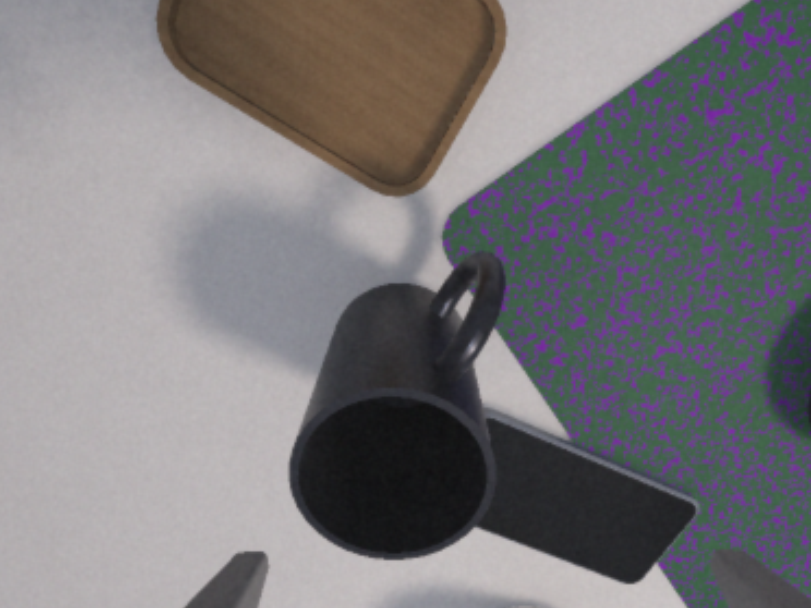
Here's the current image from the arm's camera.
- the mug L/R of the fingertips: left
- the phone horizontal offset from tool tip: 2.8 in right
- end effector lateral offset to the tray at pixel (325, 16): 2.0 in left
